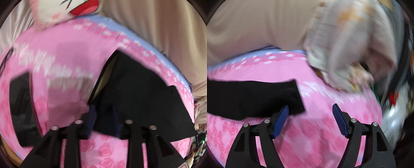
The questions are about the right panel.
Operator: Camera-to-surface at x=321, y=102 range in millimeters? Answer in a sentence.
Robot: From where the picture was taken, the surface at x=321, y=102 is about 223 millimetres away.
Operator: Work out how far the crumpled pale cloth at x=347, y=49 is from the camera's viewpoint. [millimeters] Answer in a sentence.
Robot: Measured from the camera, the crumpled pale cloth at x=347, y=49 is 218 millimetres away.
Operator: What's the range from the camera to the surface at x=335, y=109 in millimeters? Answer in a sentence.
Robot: The surface at x=335, y=109 is at a depth of 106 millimetres.
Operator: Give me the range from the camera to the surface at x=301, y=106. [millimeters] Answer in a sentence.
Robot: From where the picture was taken, the surface at x=301, y=106 is about 191 millimetres away.
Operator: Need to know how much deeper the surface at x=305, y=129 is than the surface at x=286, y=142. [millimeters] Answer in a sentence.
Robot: Measured from the camera, the surface at x=305, y=129 sits behind the surface at x=286, y=142 by 32 millimetres.
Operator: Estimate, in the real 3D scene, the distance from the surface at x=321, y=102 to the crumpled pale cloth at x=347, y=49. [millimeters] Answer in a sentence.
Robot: Measured in 3D, the distance from the surface at x=321, y=102 to the crumpled pale cloth at x=347, y=49 is 182 millimetres.
